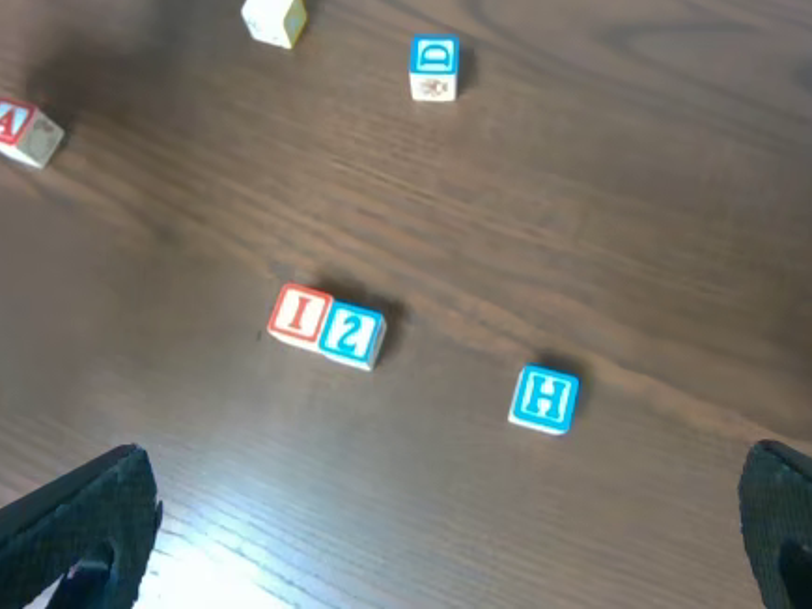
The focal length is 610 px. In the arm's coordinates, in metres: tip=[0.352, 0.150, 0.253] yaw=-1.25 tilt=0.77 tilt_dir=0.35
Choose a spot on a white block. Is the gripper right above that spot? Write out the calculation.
White block: pixel (271, 12)
Going straight down, the gripper lands at: (455, 487)
Gap right in the picture ≈ -0.122 m
Gap up in the picture ≈ 0.298 m
Picture right, in the arm's axes = (cos(yaw), sin(yaw)) = (cos(-1.25), sin(-1.25)) = (0.315, -0.949)
Picture up, in the arm's axes = (-sin(yaw), cos(yaw)) = (0.949, 0.315)
Move = gap right × picture right + gap up × picture up = -0.122 × (0.315, -0.949) + 0.298 × (0.949, 0.315) = (0.244, 0.210) m
New position = tip + move = (0.352, 0.150) + (0.244, 0.210) = (0.596, 0.360) m
Length of the move = √(0.244² + 0.210²) = 0.322 m
Lined up (within 0.02 m)? 0.322 ≥ 0.02, so no
